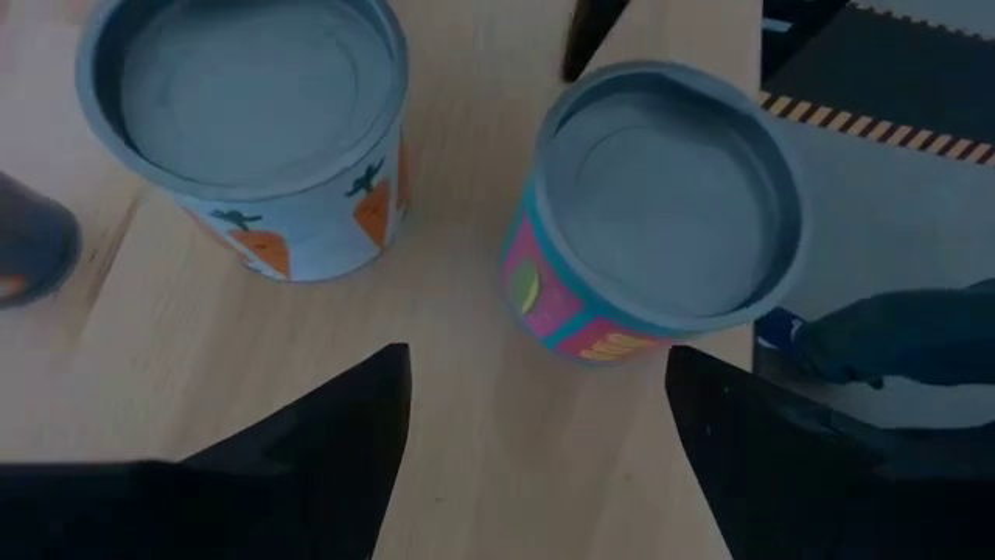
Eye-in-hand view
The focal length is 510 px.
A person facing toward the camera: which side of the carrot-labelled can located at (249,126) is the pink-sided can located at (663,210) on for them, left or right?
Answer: Left.
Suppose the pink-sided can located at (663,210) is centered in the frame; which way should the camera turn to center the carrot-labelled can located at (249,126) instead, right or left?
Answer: Left.
